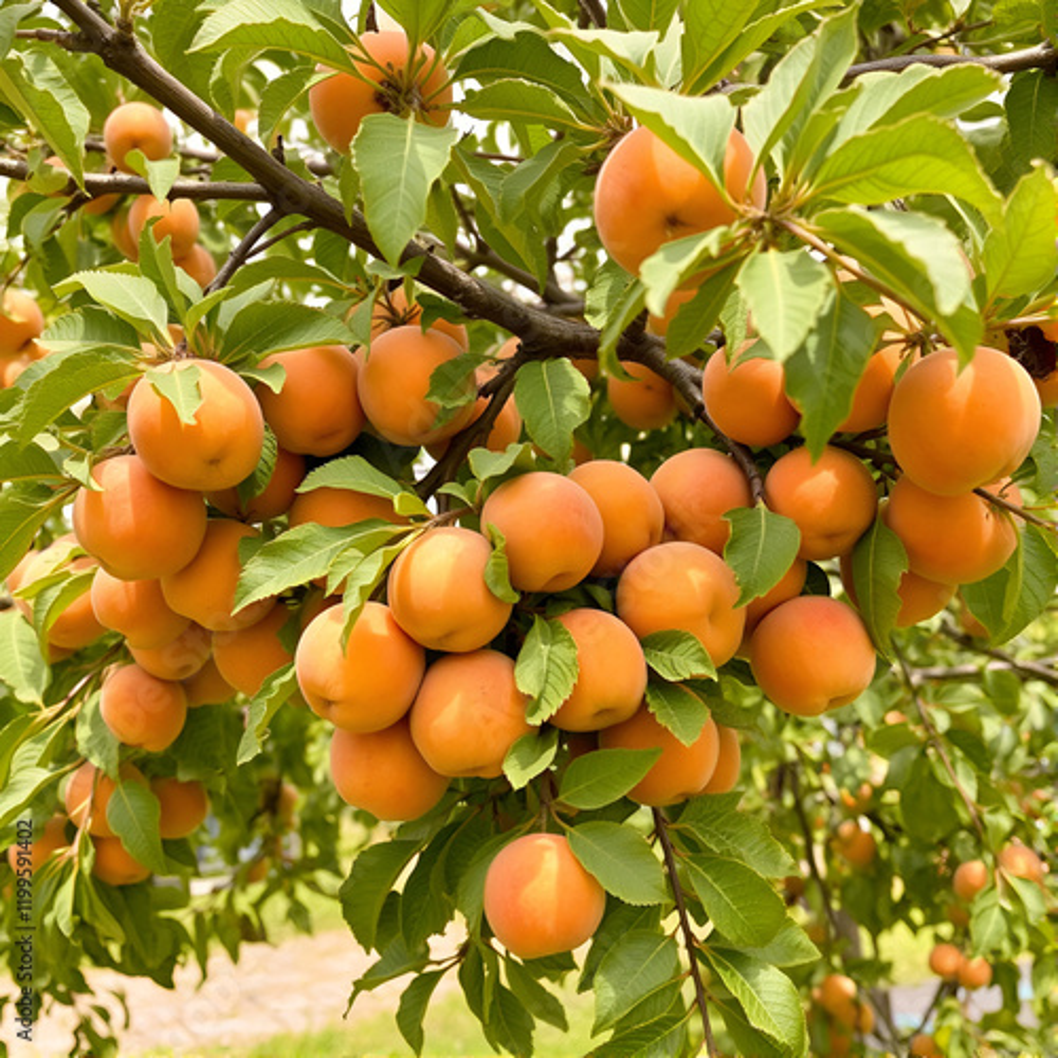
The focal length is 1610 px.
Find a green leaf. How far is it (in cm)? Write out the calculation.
Location: (398, 176)
Opposite edges: (390, 263), (405, 119)
Size in the image = √((405 - 390)² + (263 - 119)²) = 145 px
Real size ≈ 4.5 cm
Distance from the camera = focal length · real size / size in the image = 1610 · 4.5 / 145 = 50.0 cm
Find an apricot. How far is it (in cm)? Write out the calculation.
Location: (665, 195)
Opposite edges: (595, 214), (762, 170)
Size in the image = √((762 - 595)² + (214 - 170)²) = 173 px
Real size ≈ 5.2 cm
Distance from the camera = focal length · real size / size in the image = 1610 · 5.2 / 173 = 48.4 cm
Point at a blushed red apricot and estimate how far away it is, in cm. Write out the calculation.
Location: (206, 434)
Opposite edges: (130, 415), (263, 443)
Size in the image = √((263 - 130)² + (443 - 415)²) = 136 px
Real size ≈ 4.6 cm
Distance from the camera = focal length · real size / size in the image = 1610 · 4.6 / 136 = 54.5 cm
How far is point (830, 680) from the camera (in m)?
0.547
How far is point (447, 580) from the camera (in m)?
0.513
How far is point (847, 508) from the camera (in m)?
0.542
